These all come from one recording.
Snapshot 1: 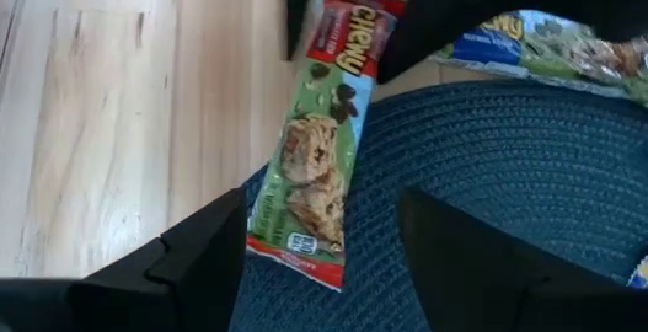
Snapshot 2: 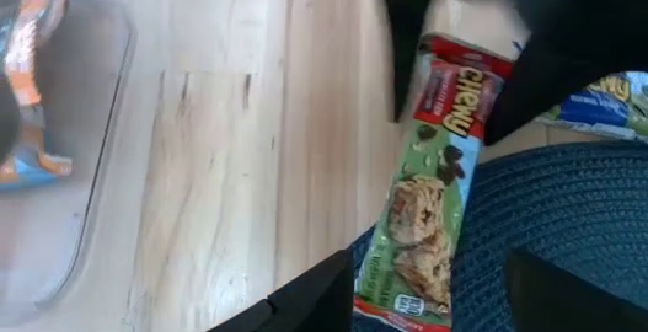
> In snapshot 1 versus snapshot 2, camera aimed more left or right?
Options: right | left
right
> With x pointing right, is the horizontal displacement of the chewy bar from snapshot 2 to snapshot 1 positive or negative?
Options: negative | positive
negative
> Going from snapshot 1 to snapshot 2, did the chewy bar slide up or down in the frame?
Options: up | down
down
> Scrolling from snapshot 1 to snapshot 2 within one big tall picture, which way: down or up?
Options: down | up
up
